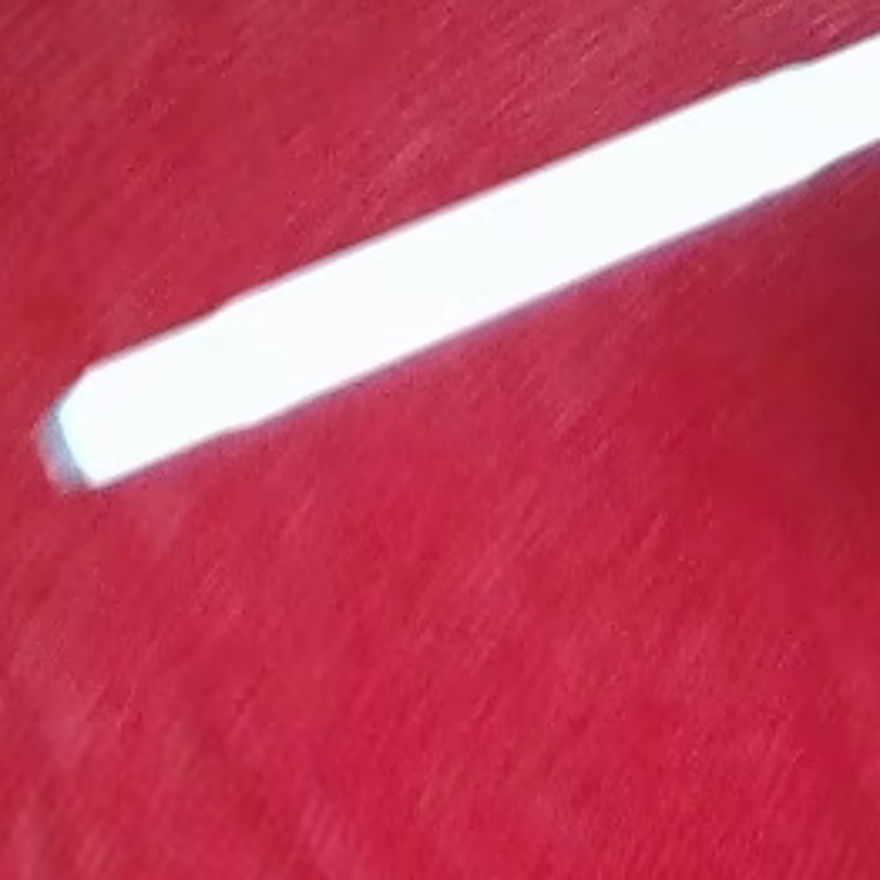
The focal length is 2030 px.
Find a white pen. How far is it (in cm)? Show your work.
Location: (330, 324)
Edges: (495, 190), (543, 298)
Span in the image = sqrt((543 - 495)^2 + (298 - 190)^2) = 118 px
Actual span: about 1.8 cm
Distance from the camera = focal length * actual span / span in the image = 2030 * 1.8 / 118 = 31.0 cm
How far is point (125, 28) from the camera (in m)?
0.310
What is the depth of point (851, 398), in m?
0.330
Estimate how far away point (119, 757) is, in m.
0.326
